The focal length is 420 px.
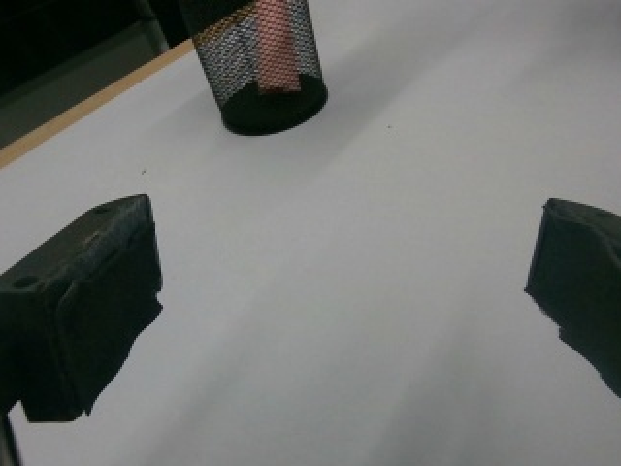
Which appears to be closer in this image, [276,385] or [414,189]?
[276,385]

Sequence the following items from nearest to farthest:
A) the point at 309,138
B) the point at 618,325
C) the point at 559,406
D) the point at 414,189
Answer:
the point at 618,325 < the point at 559,406 < the point at 414,189 < the point at 309,138

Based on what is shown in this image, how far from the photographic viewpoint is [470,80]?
11.63 inches

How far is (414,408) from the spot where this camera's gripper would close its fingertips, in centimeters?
7.1

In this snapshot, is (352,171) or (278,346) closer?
(278,346)

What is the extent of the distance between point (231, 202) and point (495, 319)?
0.517 feet

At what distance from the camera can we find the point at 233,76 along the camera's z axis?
11.15 inches

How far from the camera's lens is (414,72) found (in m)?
0.320

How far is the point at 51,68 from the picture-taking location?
1.524 meters

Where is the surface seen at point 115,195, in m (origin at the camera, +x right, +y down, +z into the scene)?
(-0.132, -0.026, 0.286)

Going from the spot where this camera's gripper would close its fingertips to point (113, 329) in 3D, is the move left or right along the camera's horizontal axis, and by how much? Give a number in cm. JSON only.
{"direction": "left", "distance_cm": 4.8}

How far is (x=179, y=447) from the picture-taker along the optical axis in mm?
151

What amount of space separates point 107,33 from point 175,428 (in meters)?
1.854

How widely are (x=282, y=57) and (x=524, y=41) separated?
191 mm

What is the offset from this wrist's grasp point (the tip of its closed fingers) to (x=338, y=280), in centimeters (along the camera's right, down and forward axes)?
(0.2, 2.0, 8.1)

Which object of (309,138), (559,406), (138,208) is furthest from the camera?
(309,138)

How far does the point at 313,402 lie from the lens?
0.501ft

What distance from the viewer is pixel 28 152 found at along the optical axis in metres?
0.396

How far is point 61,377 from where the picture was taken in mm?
68

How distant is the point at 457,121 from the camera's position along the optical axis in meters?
0.263

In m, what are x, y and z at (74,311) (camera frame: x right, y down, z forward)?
(-0.039, 0.013, 0.069)

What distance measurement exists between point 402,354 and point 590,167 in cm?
14.2

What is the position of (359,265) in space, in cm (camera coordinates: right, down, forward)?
(2.3, 1.5, 19.6)

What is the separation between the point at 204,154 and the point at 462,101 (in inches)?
7.12

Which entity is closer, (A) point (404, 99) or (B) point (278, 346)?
(B) point (278, 346)

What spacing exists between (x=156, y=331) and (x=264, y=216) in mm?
83

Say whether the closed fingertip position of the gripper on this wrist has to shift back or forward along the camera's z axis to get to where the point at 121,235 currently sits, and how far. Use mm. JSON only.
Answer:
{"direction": "back", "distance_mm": 28}
